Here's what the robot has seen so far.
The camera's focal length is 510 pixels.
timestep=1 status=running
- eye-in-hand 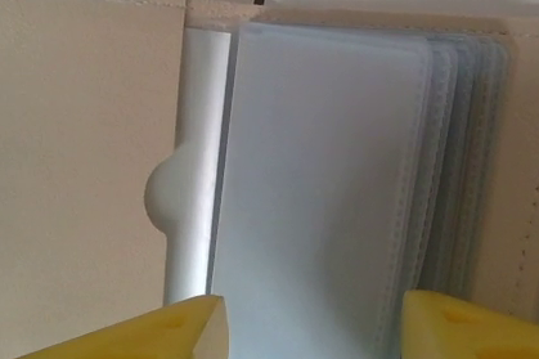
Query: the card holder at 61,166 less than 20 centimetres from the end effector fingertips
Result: yep
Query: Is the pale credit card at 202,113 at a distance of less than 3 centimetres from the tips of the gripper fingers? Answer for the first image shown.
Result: nope
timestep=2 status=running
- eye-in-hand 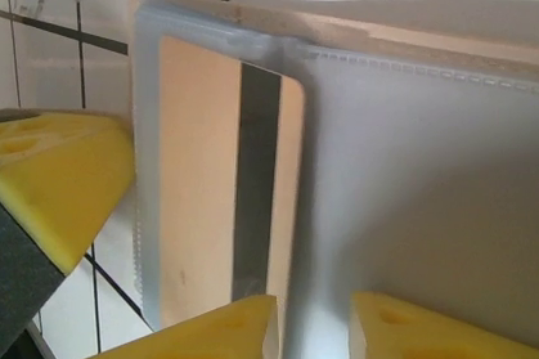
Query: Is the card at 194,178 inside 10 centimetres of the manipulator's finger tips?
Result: yep
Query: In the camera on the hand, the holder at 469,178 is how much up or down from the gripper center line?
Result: Just 3.2 centimetres up.
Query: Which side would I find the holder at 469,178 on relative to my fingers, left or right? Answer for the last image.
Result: Right for the holder at 469,178.
